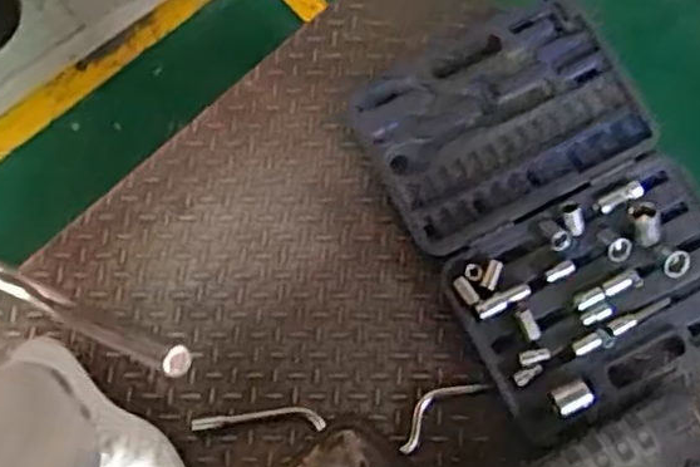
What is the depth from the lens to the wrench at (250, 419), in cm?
111.5
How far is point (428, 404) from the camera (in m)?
1.117
